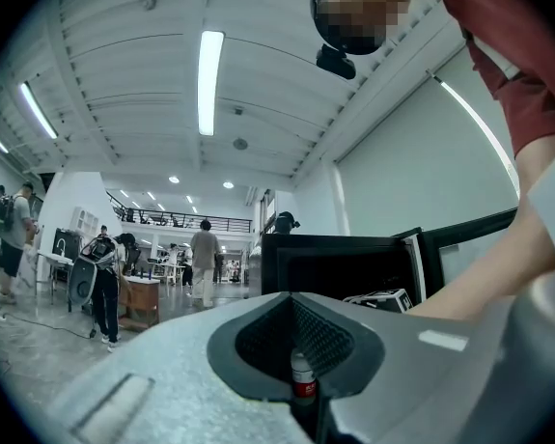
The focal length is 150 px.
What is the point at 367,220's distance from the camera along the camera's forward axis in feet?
5.01

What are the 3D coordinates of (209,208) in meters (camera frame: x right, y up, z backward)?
(-1.929, 0.372, -3.974)

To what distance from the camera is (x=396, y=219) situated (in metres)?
1.19

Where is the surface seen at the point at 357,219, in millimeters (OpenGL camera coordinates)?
(999, 31, -1668)

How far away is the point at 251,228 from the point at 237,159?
2150 mm

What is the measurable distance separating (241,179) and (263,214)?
5.274ft

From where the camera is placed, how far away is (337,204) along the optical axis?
6.118 feet

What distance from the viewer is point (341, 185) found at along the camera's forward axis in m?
1.98

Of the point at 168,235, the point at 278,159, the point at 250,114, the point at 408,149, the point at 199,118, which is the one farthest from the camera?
the point at 168,235

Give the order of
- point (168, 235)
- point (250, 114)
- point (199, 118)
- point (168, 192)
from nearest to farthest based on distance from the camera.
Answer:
point (199, 118) < point (250, 114) < point (168, 192) < point (168, 235)

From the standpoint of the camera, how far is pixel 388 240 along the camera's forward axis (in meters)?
0.26

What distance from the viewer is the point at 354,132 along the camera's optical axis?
159.8 centimetres

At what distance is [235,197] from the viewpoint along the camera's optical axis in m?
4.03

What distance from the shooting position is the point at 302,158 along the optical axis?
251.1cm

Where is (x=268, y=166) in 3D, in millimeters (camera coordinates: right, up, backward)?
(-175, 1078, -2727)

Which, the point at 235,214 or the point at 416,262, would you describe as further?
the point at 235,214

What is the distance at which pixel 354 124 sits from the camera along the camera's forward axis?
1.49 metres

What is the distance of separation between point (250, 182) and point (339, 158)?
5.455ft

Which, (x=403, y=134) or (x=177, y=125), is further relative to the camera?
(x=177, y=125)

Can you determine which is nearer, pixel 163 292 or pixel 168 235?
pixel 163 292

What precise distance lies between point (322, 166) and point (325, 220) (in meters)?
0.88

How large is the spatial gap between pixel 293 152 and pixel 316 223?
1.29 meters

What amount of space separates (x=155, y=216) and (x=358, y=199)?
5378 millimetres
